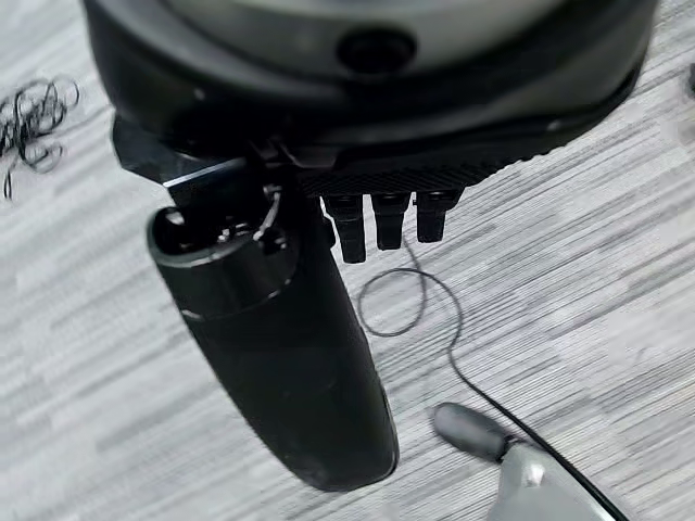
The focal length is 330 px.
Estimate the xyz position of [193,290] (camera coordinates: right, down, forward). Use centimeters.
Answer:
(-2.9, 0.4, 6.2)

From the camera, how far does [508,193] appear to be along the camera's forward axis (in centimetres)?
70.3

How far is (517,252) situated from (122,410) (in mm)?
921

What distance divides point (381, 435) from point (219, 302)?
0.061 meters

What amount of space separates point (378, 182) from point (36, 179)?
4.537 ft

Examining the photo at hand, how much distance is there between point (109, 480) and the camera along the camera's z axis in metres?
0.706

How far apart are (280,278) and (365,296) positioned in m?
0.653

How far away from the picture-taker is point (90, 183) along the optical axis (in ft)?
3.073

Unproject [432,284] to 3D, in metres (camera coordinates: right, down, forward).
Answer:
(0.181, 0.030, 0.691)

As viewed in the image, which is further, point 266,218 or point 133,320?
point 133,320

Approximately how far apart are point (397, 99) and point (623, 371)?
77.8cm

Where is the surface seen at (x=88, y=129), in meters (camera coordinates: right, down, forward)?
(-0.795, -0.434, 1.009)

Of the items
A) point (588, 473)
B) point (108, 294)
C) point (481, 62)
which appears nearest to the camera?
point (481, 62)

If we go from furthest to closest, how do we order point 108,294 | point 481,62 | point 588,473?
point 108,294 → point 588,473 → point 481,62

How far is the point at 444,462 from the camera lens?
61.3cm

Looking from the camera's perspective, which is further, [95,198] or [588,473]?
[95,198]

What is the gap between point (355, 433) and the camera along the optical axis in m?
0.088

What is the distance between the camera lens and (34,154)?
3.461 feet

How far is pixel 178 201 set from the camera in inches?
2.48

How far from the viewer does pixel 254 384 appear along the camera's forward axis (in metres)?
0.074

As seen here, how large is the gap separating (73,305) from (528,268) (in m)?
1.079

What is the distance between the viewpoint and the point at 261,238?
0.198ft
